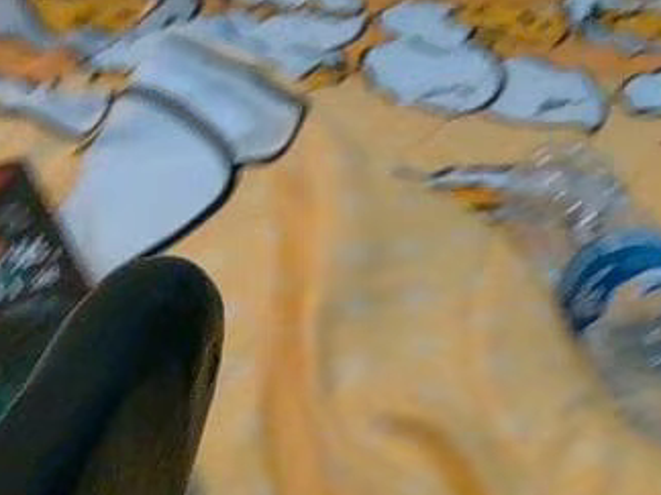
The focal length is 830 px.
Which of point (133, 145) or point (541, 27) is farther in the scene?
point (541, 27)

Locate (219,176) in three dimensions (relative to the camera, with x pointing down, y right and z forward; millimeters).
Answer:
(-32, -50, 385)

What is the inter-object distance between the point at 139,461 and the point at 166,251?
11.12 inches

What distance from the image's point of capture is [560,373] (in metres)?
0.311

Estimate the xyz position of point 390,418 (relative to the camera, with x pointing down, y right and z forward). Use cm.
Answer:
(6.0, 2.1, 28.6)

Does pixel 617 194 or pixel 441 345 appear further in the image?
pixel 617 194

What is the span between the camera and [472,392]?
0.296 metres

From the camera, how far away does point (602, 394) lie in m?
0.308

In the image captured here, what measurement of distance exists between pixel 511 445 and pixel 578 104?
37.0cm

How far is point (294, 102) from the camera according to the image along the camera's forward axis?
0.408 m

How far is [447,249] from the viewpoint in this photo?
1.156 ft

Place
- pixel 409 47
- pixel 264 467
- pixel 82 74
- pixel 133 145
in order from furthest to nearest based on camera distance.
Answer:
1. pixel 409 47
2. pixel 82 74
3. pixel 133 145
4. pixel 264 467

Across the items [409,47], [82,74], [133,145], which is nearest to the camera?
[133,145]

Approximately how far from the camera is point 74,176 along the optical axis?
0.395 metres

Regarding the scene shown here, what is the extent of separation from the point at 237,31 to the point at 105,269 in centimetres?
37.1

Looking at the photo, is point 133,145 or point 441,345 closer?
point 441,345

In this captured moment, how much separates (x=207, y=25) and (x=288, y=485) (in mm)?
474

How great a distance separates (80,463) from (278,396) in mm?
235

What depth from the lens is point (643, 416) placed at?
0.985 ft

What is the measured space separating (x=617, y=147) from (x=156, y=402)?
496mm

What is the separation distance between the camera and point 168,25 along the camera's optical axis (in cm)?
65.8

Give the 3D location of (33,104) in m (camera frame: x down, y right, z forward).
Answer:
(-0.075, -0.155, 0.455)

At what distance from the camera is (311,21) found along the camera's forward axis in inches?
27.73
